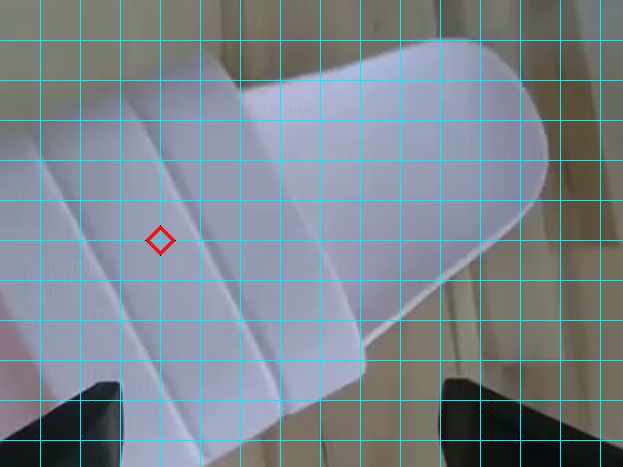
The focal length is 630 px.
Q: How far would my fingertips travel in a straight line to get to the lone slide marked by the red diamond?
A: Approx. 0.052 meters.
